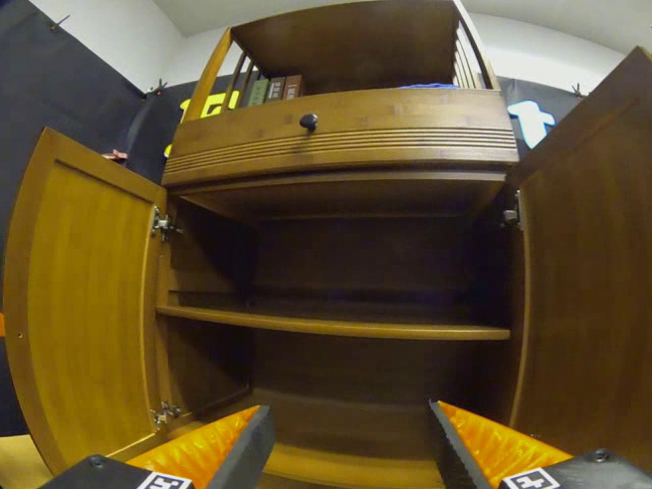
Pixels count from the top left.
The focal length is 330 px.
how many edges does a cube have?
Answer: a cube has 12 edges.
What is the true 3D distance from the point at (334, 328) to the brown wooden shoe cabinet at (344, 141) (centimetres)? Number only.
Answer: 29.2
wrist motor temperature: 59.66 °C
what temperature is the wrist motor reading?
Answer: the wrist motor is at 59.66 °c.
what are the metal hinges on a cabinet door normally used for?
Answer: they let the door swing open and shut while staying attached to the cabinet.
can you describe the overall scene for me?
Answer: a brown wooden cabinet stands with both its doors wide open, showing a dark, empty-looking interior. above that is a closed drawer and an open section holding a few book-like items and something blue. two orange and black gripper fingers reach in from the bottom, and there's dark material and a white wall behind.
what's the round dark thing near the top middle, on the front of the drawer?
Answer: a drawer knob
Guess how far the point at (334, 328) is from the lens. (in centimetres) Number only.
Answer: 40.8
